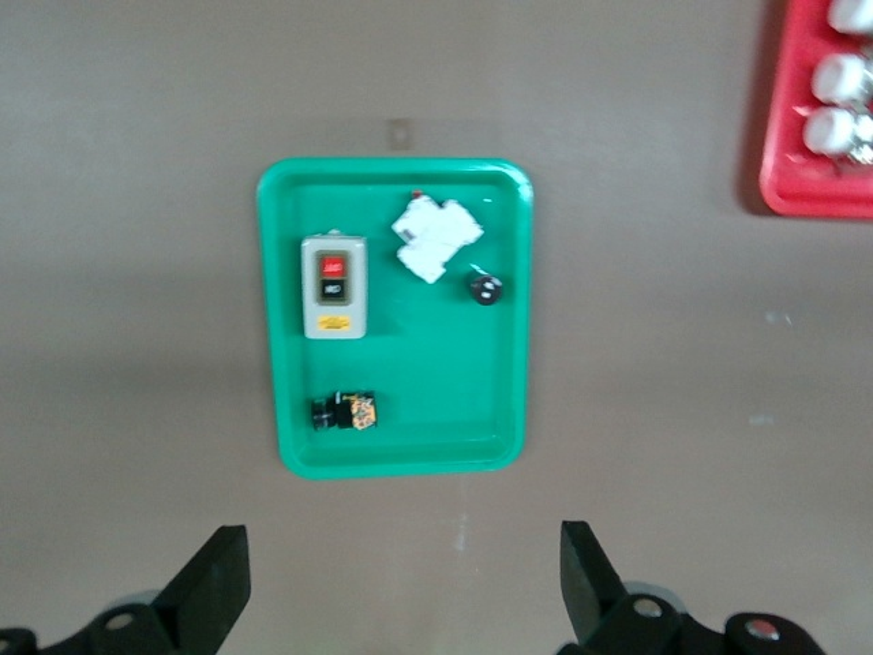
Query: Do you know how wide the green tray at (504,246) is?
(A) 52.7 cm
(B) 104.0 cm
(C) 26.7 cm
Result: C
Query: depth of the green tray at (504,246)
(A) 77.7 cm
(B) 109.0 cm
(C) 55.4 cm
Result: C
